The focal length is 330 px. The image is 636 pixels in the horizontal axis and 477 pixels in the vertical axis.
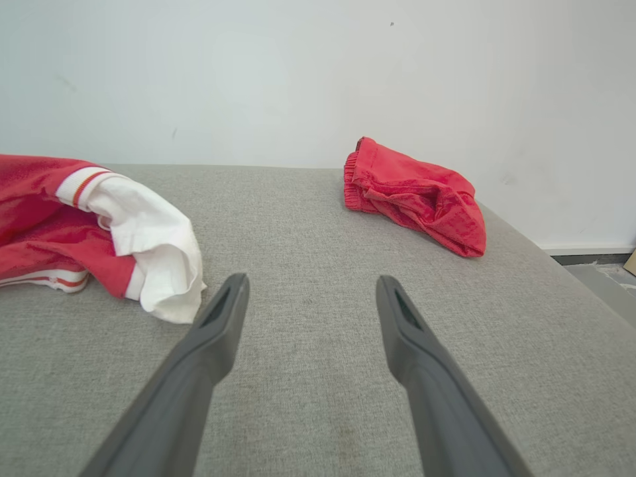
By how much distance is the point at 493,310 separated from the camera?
24.6 cm

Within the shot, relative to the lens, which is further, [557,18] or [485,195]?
[485,195]

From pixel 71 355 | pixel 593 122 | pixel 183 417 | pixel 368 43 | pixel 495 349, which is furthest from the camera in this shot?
pixel 593 122

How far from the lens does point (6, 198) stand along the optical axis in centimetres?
19.1

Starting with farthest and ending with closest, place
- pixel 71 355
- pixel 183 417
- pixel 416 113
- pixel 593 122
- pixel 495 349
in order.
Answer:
pixel 593 122
pixel 416 113
pixel 495 349
pixel 71 355
pixel 183 417

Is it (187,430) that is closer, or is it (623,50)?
(187,430)

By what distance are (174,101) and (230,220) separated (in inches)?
15.55

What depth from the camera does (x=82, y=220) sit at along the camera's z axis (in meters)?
0.21

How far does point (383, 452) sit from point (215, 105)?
1.966ft

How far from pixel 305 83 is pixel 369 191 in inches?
14.87

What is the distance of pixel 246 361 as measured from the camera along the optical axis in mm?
184

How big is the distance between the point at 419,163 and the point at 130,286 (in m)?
0.32

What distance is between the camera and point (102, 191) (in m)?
0.19

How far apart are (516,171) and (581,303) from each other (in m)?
0.58

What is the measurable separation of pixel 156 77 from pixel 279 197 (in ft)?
1.24

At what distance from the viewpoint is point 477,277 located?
0.28 m

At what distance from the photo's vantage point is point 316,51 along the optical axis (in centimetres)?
58.0

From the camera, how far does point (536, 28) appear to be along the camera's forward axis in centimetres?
61.7

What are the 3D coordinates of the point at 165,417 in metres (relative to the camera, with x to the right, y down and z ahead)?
(-0.030, 0.035, 0.060)

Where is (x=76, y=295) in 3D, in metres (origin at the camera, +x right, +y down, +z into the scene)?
(-0.159, 0.037, 0.206)

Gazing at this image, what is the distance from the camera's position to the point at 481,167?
2.430 feet

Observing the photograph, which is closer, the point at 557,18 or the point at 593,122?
the point at 557,18

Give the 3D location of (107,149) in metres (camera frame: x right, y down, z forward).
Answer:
(-0.385, -0.163, 0.596)
